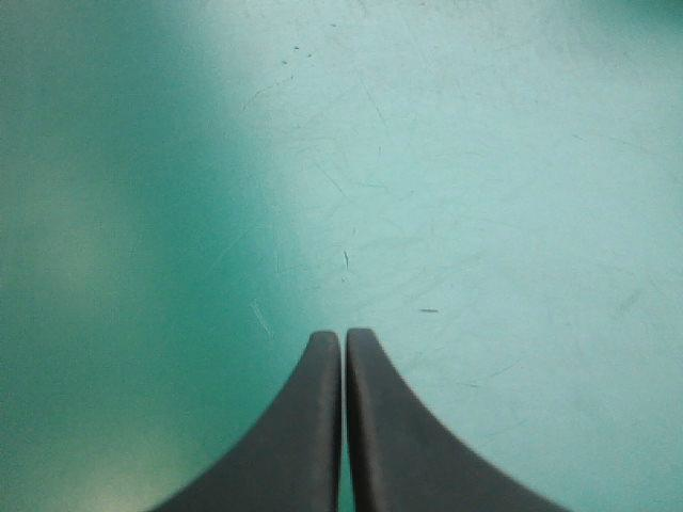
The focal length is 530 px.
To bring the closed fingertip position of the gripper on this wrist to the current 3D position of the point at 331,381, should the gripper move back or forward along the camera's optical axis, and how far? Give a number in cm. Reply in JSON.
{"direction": "back", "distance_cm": 2.8}

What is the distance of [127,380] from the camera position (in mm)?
255

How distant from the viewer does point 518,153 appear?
298 mm

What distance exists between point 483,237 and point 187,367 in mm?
164

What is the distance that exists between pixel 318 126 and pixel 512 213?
11.9 centimetres

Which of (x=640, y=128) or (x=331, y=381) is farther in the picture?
(x=640, y=128)

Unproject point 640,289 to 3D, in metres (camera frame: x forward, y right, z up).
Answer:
(0.267, 0.152, -0.030)

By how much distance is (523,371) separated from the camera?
0.253 meters

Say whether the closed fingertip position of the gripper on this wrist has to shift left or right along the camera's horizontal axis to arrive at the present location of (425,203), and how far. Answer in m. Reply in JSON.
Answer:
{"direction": "right", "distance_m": 0.046}

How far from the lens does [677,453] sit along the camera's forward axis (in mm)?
238

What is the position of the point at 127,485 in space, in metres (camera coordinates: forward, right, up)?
(0.238, -0.093, -0.114)

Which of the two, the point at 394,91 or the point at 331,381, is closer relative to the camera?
the point at 331,381

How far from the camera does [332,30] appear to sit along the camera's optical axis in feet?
1.096

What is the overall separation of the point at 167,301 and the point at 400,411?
211 mm

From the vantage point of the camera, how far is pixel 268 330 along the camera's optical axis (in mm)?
262

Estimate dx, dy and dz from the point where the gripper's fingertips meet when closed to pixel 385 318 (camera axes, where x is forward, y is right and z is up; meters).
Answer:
(0.143, 0.023, -0.013)

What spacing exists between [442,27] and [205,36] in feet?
0.488

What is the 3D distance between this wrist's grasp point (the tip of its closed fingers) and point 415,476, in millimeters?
56

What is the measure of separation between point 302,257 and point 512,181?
0.403 feet

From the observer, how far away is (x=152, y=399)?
25.1 cm

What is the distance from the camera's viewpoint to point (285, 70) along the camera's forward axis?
323 mm

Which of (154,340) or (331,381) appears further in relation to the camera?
(154,340)

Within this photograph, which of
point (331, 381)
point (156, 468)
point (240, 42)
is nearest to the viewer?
point (331, 381)

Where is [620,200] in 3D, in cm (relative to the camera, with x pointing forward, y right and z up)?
(28.6, 15.2, 1.6)

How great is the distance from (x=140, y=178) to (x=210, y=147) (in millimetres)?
42

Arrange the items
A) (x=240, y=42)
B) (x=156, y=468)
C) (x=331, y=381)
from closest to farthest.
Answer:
(x=331, y=381) < (x=156, y=468) < (x=240, y=42)

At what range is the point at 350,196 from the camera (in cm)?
28.9
